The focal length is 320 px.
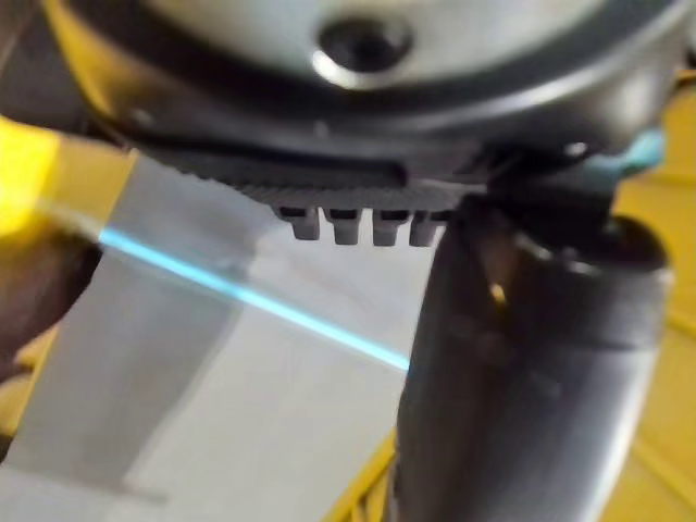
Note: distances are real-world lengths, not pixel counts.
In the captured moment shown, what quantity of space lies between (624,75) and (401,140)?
0.098 feet

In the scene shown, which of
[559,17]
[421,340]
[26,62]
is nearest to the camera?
[559,17]

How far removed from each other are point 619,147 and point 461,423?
0.164ft

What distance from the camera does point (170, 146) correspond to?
0.169ft

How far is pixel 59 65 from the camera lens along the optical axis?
0.133 metres

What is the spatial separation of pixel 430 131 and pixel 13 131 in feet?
1.051

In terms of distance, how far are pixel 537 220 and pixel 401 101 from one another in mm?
27

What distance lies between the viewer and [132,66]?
0.043 m

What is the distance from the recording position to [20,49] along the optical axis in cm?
12.9

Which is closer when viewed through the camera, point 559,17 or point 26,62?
point 559,17

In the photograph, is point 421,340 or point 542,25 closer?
point 542,25

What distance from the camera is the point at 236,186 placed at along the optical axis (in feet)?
0.214

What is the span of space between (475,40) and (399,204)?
0.035m

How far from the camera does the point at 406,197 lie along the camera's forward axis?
0.216 feet

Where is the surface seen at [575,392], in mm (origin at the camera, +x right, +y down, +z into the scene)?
(31, 16, 47)

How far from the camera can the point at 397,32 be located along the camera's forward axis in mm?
41

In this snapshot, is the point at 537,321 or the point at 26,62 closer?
the point at 537,321

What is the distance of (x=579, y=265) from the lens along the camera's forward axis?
44 mm

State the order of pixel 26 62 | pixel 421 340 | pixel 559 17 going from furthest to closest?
pixel 26 62 → pixel 421 340 → pixel 559 17

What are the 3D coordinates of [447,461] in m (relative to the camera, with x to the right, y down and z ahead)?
(0.015, 0.032, 0.057)

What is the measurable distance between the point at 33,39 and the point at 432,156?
186 millimetres

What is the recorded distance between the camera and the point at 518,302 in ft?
0.158

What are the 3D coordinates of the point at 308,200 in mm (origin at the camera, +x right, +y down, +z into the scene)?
(-12, -18, 74)
